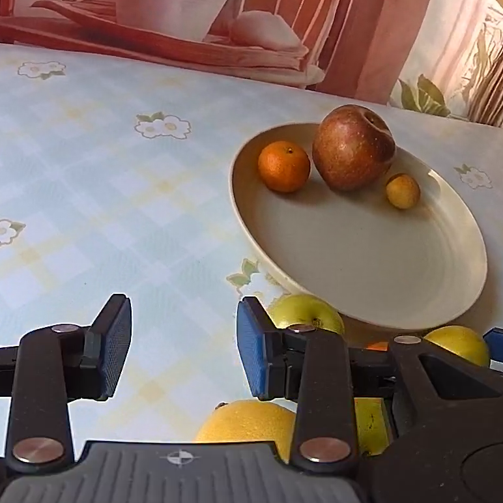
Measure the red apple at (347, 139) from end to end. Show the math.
Real span ≈ 5.8 cm
Opposite edges: (333, 110), (369, 182)
Apparent span = √((369 - 333)² + (182 - 110)²) = 80 px
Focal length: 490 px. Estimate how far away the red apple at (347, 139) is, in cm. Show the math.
Depth = focal length · real span / apparent span = 490 · 5.8 / 80 = 35.5 cm
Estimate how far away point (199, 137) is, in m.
0.390
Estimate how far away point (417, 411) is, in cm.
6.5
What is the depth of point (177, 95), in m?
0.433
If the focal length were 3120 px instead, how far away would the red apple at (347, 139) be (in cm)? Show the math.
Depth = focal length · real span / apparent span = 3120 · 5.8 / 80 = 226.2 cm
